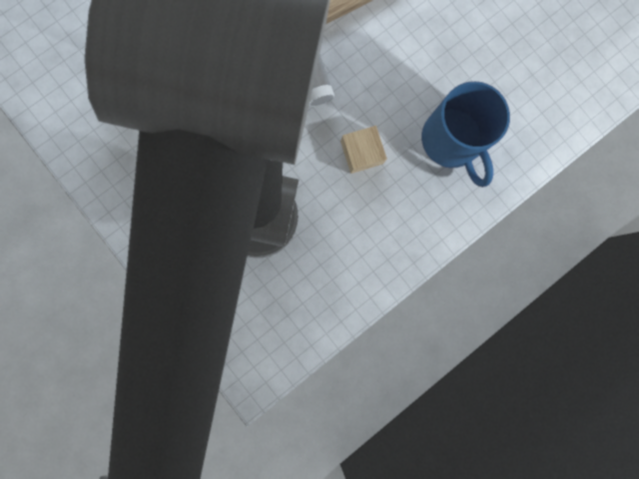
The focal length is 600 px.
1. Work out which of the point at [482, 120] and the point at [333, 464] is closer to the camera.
Going with the point at [482, 120].
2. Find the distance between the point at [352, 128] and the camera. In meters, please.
Its depth is about 0.750 m.
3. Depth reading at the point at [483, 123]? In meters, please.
The point at [483, 123] sits about 0.738 m away.
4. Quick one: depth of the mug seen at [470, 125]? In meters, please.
Looks like 0.757 m.
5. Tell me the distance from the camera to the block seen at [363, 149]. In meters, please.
Depth: 0.720 m.
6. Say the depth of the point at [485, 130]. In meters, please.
About 0.737 m.
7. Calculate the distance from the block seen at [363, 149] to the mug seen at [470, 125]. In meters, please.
roughly 0.146 m
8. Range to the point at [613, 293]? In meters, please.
Close to 1.239 m.
